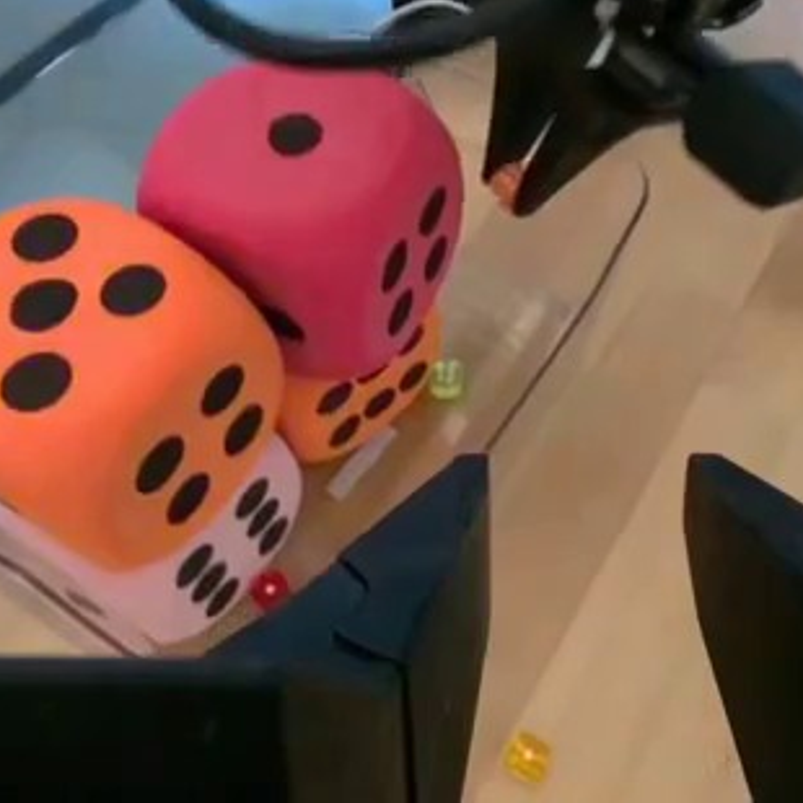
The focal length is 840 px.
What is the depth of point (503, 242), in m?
0.449
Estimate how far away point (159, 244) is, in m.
0.230
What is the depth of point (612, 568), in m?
0.356
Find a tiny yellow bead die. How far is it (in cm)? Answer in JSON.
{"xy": [527, 752], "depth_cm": 31.1}
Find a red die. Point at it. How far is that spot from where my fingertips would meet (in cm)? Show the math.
Where the fingertips would meet: at (580, 491), depth: about 11.0 cm
Red die: at (301, 169), depth: about 24.7 cm
Ahead = object depth - fingertip depth = 24.7 - 11.0 = 13.7 cm
Right of the fingertips: about -6.9 cm
Down from the fingertips: about -7.1 cm
Straight-line distance = sqrt(ahead^2 + right^2 + down^2) = sqrt(13.7^2 + (-6.9)^2 + (-7.1)^2) = 16.9 cm
